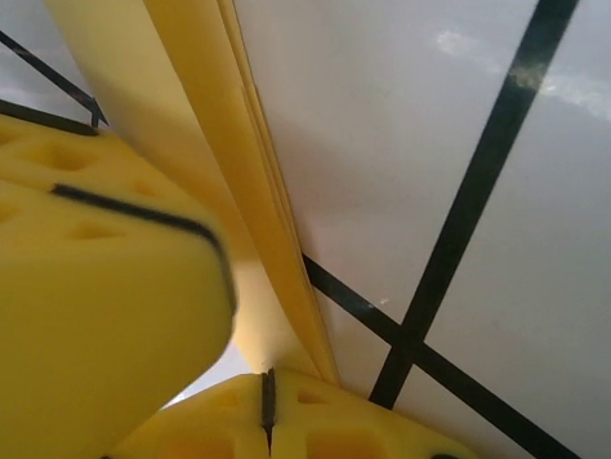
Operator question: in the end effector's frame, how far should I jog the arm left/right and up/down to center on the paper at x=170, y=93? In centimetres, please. 1.7 to the left; 5.2 up
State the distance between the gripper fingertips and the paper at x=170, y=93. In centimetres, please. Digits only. 5.8
